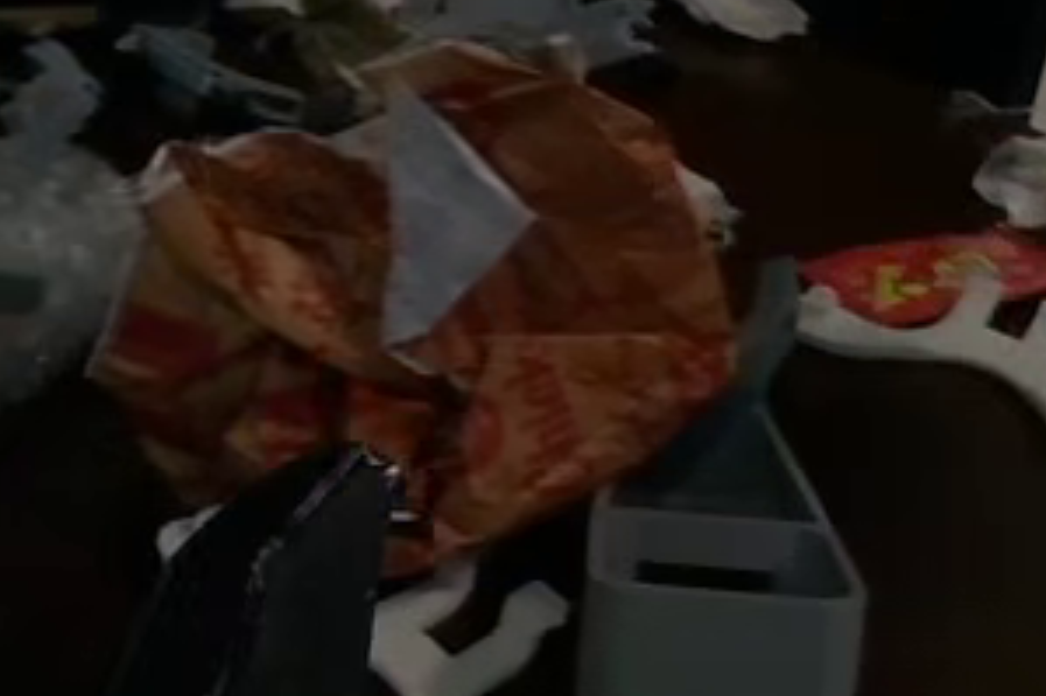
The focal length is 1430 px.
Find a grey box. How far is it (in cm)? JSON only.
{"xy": [722, 606], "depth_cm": 24.8}
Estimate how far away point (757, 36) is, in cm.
58.2
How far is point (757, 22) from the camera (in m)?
0.581
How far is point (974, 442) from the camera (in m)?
0.350
